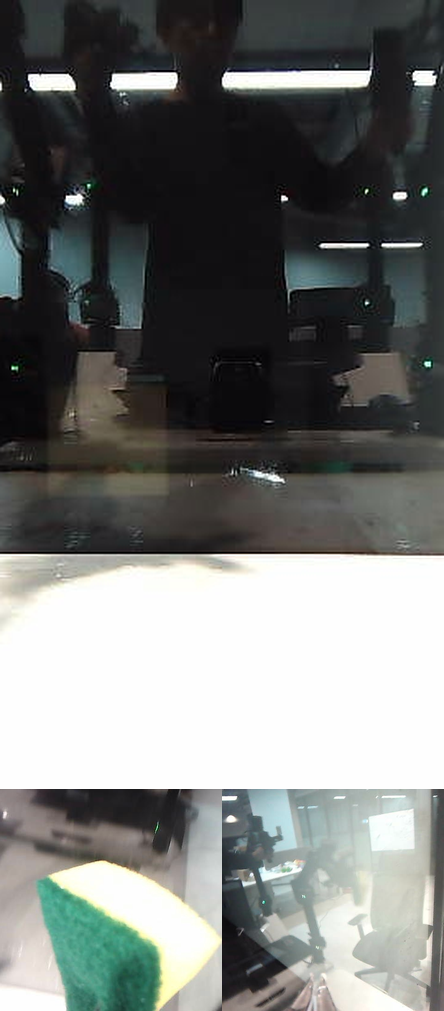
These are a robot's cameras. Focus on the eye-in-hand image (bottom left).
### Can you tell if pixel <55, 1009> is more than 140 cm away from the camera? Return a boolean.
False

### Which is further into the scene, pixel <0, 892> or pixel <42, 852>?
Pixel <42, 852>

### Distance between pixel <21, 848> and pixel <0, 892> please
19.3 cm

